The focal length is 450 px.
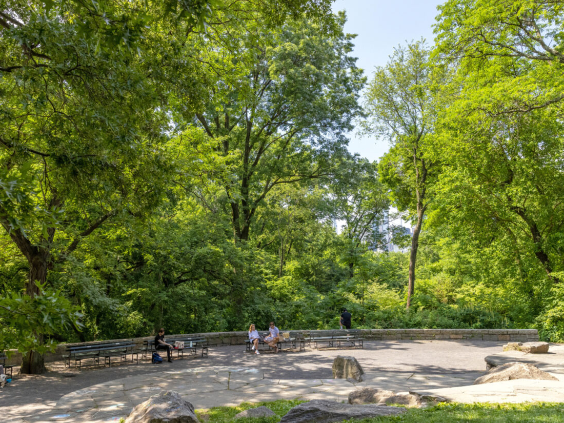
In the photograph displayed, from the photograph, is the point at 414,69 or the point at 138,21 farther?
the point at 414,69

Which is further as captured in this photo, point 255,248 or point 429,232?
point 429,232

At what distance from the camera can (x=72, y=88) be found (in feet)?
22.0

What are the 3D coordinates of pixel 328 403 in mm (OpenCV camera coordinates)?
(685, 2858, 6759)

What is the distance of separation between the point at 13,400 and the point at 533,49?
59.7 feet

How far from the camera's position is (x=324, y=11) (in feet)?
27.3

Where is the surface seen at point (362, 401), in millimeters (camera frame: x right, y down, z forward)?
(1345, 3192, 7659)

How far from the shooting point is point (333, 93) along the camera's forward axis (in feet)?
72.2

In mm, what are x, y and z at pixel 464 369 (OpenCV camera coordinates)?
(4837, 4212, 12135)

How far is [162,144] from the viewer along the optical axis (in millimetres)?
10815

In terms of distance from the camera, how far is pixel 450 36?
15.7m

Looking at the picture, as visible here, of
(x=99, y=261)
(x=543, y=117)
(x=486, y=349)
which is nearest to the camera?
(x=99, y=261)

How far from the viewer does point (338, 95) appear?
72.4ft

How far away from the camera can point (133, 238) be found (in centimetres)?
1014

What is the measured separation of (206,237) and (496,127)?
11.8 m

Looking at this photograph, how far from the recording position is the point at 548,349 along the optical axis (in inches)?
574

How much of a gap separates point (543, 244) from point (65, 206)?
1931 centimetres

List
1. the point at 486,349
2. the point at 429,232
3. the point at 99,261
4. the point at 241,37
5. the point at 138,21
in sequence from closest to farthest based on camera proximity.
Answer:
the point at 138,21
the point at 241,37
the point at 99,261
the point at 486,349
the point at 429,232

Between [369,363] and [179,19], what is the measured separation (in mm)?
11674

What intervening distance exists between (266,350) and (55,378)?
21.7ft

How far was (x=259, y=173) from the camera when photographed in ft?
75.1

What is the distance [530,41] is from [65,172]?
52.5 ft
